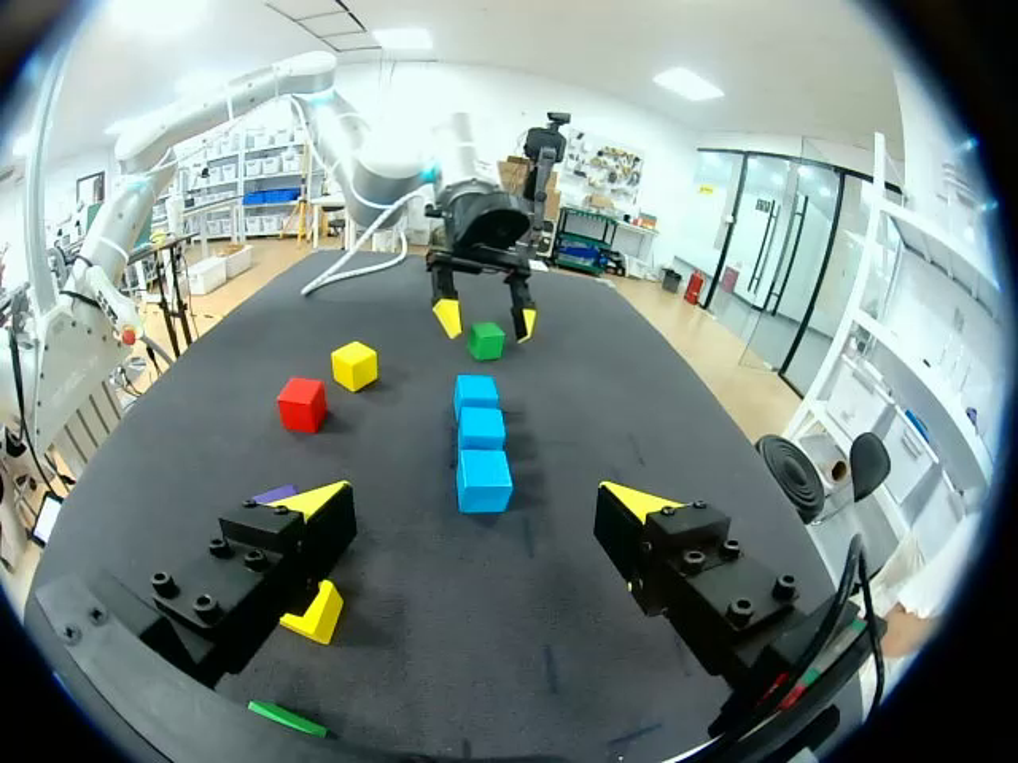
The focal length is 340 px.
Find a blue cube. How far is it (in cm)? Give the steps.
Position in the image: (482, 472)
Edges: (457, 481), (511, 481)
Size in pixels = 511 - 457 = 54 px
True size ≈ 3.2 cm
Distance = focal length · true size / size in pixels = 340 · 3.2 / 54 = 20.1 cm
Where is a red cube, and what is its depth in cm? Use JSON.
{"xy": [303, 398], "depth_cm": 22.2}
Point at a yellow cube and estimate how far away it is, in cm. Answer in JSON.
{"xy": [355, 361], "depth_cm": 27.4}
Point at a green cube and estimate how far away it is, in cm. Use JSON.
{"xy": [485, 342], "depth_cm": 35.5}
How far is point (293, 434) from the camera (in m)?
0.228
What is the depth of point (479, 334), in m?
0.354
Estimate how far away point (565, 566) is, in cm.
17.6
